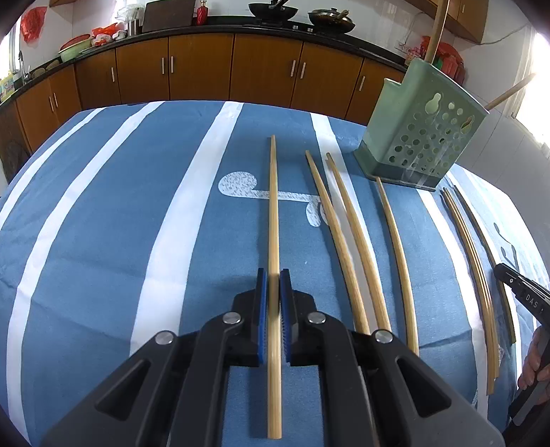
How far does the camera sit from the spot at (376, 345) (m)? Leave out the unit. 0.061
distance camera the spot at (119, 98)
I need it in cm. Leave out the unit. 98.5
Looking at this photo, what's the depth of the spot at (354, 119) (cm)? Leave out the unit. 128.8
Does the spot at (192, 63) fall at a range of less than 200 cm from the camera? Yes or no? yes
